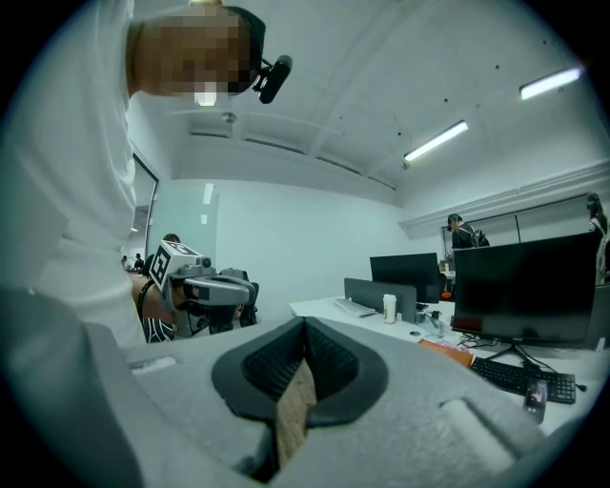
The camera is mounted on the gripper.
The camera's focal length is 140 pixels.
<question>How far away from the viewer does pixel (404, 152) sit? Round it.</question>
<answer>Looking through the camera, pixel (404, 152) is about 2.4 m away.</answer>
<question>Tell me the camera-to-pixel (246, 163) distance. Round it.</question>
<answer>In this image, the depth of pixel (246, 163) is roughly 2.2 m.</answer>
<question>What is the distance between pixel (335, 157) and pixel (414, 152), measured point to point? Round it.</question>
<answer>Pixel (335, 157) and pixel (414, 152) sit about 1.7 m from each other.</answer>
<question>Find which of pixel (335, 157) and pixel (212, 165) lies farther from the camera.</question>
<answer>Comparing pixel (335, 157) with pixel (212, 165), the object at greater depth is pixel (335, 157).</answer>
